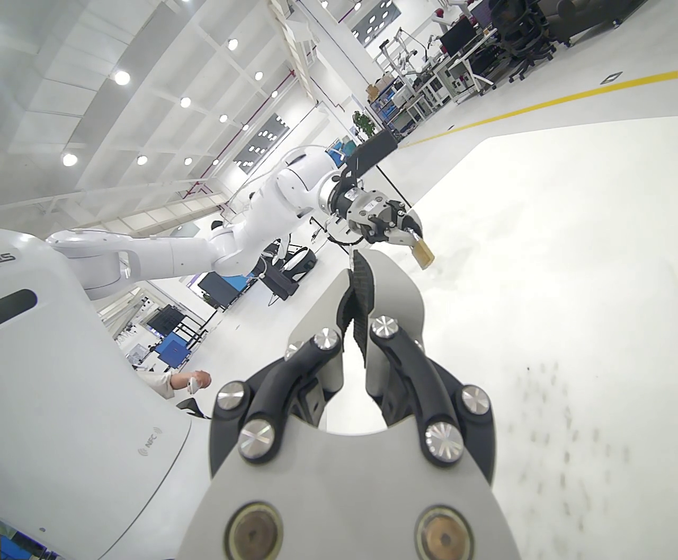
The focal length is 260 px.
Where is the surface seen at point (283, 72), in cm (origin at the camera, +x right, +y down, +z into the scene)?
(-144.4, -450.0, 560.3)

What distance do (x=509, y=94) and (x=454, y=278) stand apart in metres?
4.302

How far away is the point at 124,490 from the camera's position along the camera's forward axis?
0.256m

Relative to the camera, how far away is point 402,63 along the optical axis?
5377 mm

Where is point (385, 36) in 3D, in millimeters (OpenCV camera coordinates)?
(903, -5285, 5506)

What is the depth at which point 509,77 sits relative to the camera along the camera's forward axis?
3.591m

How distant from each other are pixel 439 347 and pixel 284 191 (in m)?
0.354

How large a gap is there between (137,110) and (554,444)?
5.372 metres

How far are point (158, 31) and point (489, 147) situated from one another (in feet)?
14.023

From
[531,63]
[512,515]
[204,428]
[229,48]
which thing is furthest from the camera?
[229,48]

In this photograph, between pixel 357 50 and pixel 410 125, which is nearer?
pixel 357 50

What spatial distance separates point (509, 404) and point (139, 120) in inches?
215.77

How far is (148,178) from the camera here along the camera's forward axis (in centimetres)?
495.0

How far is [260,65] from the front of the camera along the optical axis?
198.71 inches

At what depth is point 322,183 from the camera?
1.392ft

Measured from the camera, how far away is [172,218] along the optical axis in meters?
5.584

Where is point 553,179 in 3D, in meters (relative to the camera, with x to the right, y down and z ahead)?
(0.305, -0.129, 0.359)

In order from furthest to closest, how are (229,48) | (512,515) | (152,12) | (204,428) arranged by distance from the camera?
(229,48), (152,12), (204,428), (512,515)

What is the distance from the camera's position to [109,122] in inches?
123.66

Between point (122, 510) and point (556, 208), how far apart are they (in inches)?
25.54

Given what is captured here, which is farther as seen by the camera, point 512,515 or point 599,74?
point 599,74

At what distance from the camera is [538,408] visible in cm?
18.7
